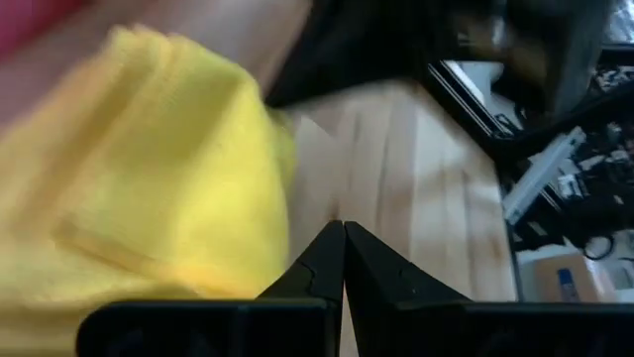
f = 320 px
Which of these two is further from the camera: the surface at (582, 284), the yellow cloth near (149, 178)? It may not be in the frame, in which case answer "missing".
the surface at (582, 284)
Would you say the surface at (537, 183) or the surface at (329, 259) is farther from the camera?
the surface at (537, 183)
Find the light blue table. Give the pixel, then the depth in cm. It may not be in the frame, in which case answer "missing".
missing
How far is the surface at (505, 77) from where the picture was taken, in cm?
approximately 16.5cm
